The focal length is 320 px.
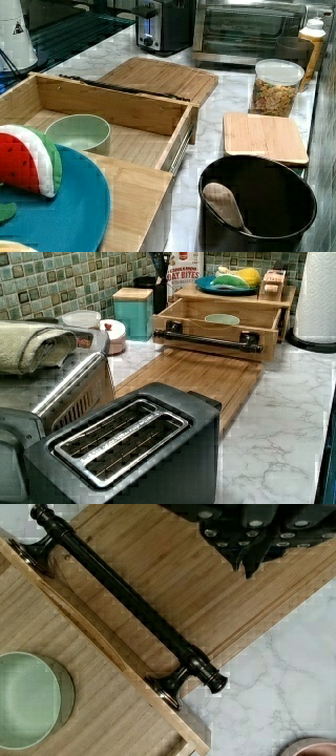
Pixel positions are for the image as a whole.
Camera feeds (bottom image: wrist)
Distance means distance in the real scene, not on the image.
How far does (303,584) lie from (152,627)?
0.697 ft

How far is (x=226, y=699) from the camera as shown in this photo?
435 millimetres

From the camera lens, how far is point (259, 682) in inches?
16.97

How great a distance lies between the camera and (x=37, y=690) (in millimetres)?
429

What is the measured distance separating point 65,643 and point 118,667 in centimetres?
13.2

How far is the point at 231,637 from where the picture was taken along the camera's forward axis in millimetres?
428

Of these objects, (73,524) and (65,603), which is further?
(73,524)

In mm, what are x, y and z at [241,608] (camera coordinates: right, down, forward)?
(99, -29, 431)

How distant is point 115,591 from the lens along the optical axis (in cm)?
38.2

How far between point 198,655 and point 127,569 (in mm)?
174

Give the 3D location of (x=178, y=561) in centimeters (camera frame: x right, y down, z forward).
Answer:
(1.5, -9.5, 44.8)

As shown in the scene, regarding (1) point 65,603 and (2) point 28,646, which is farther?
(2) point 28,646

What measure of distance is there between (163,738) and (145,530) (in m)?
0.283

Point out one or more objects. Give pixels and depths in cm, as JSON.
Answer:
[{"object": "cutting board", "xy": [173, 562], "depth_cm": 44.9}, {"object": "long dark handle", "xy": [126, 603], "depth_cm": 37.8}]

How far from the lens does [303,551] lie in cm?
42.9

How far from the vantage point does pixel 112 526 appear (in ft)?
1.513

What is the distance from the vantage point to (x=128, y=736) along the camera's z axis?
419mm
